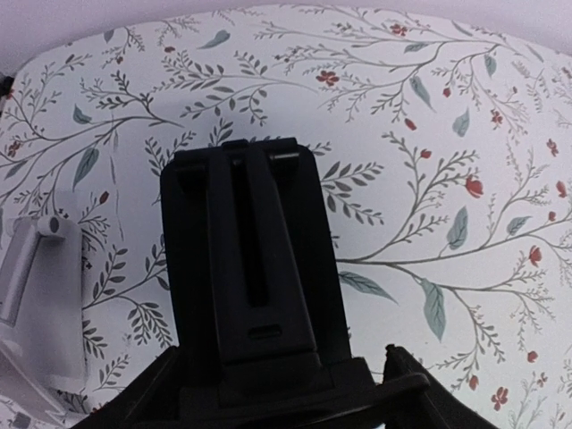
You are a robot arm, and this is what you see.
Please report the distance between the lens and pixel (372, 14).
0.221m.

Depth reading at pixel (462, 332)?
0.157m.

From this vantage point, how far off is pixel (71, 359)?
0.142m.

